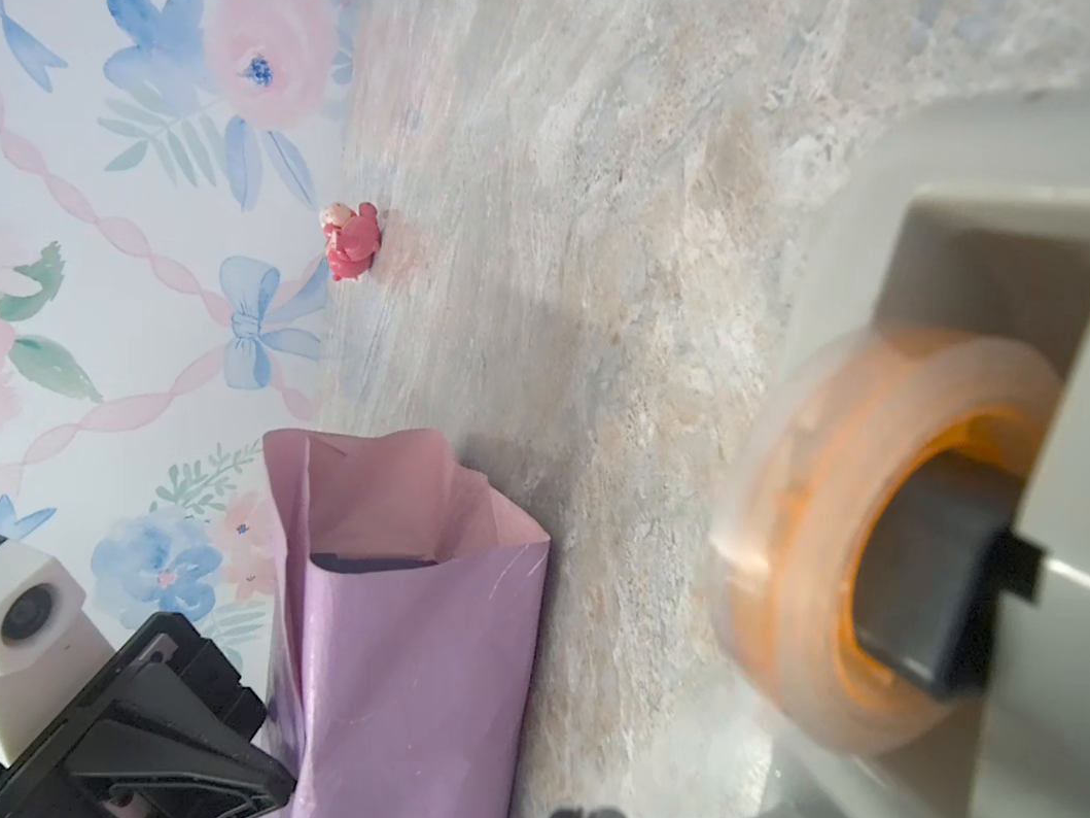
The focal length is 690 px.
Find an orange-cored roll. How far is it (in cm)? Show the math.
Pixel: (900, 394)
Edges: (793, 722), (930, 328)
Size in the image = sqrt((930 - 793)**2 + (722 - 328)**2) = 417 px
Physical size ~ 4.3 cm
Distance from the camera = focal length * physical size / size in the image = 690 * 4.3 / 417 = 7.1 cm
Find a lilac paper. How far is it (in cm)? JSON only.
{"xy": [399, 651], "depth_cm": 21.5}
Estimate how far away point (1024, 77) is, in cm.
11.5
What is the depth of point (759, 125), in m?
0.172
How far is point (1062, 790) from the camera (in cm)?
6.7
